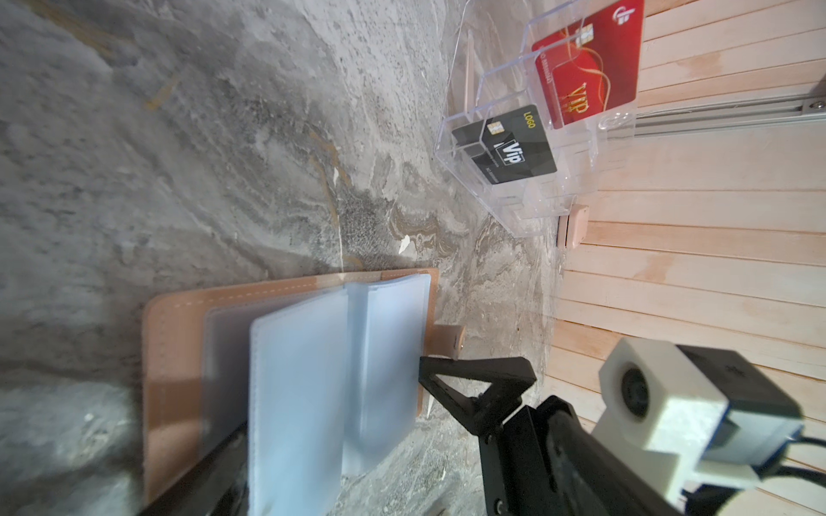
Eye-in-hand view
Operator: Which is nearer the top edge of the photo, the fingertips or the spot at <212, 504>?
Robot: the fingertips
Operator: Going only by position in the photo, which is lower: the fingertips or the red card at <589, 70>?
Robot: the fingertips
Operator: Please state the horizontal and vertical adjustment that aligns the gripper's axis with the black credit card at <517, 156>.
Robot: right 83 mm, then up 58 mm
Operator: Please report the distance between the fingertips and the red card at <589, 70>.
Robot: 222 mm
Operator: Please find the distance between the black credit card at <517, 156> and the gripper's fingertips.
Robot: 193 mm
